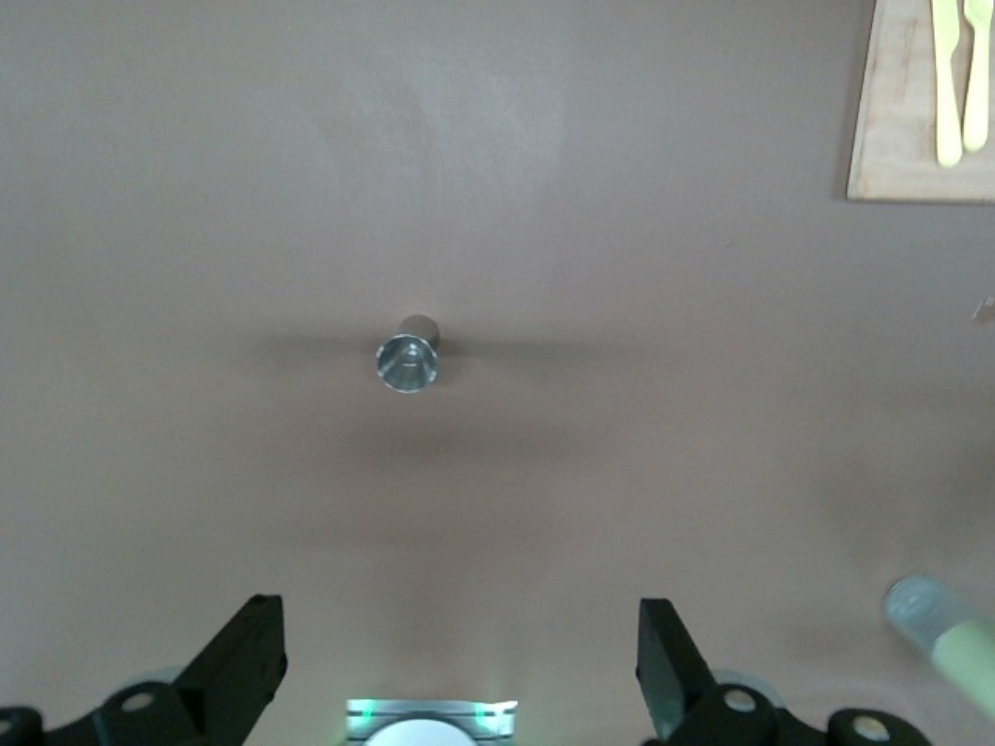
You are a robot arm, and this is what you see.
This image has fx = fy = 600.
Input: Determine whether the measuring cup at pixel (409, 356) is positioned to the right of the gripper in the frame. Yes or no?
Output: no
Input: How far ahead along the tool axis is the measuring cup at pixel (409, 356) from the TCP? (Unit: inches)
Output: 13.0 inches from the fingertips.
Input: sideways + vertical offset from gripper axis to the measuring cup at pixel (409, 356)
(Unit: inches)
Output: Shift 2.6 inches left and 2.1 inches up.
